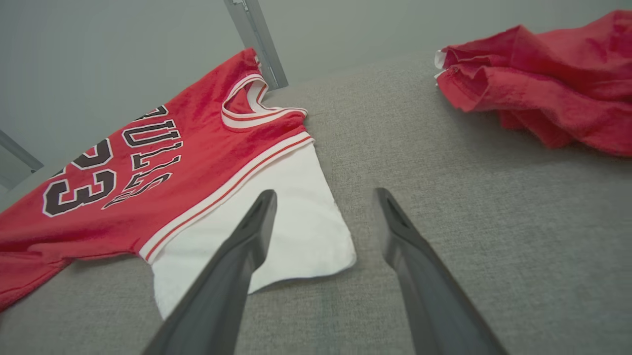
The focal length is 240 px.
Camera-to-point (371,292) range? Round it. Write numbers in words. Answer: thirteen centimetres
Give me the range from the camera to point (491,181). Round it. Write numbers in words. Answer: fifteen centimetres
What's the distance from my viewpoint to point (585,304)? Round it. Write numbers in words. Answer: ten centimetres
Between point (585,304) and point (590,182), how far is it? Round it. Write numbers in words. Answer: eight centimetres
From this vantage point, how far off is point (590,182)? Round it. Write numbers in words. Answer: fourteen centimetres
For my depth test, please say which of point (455,225) and point (419,183) is the farther object. Answer: point (419,183)
what is distance of point (261,16) to the camera
Round it. Write numbers in words. Answer: fifty-nine centimetres
